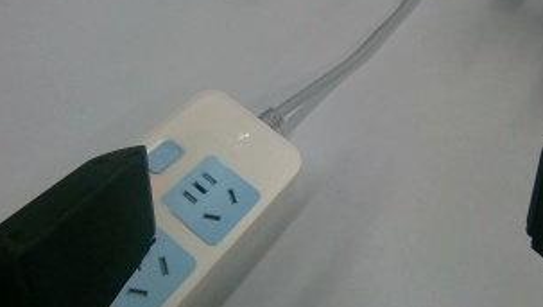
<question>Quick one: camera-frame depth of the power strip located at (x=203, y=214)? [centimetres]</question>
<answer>Roughly 18 centimetres.</answer>
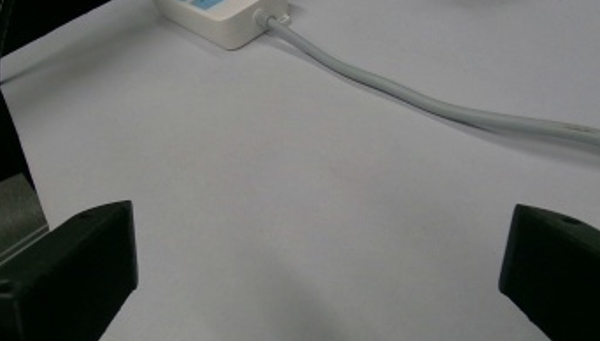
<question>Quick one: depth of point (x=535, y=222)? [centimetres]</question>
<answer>Roughly 8 centimetres.</answer>
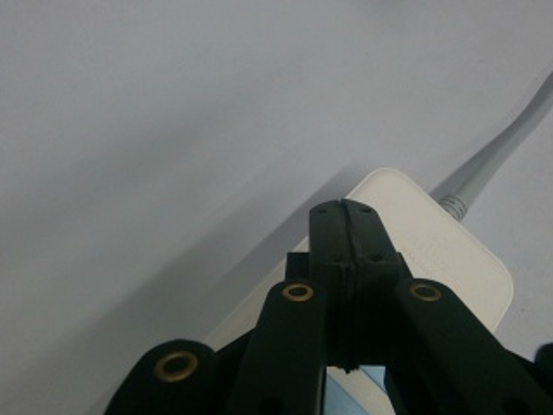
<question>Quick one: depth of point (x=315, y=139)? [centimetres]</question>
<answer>Roughly 18 centimetres.</answer>
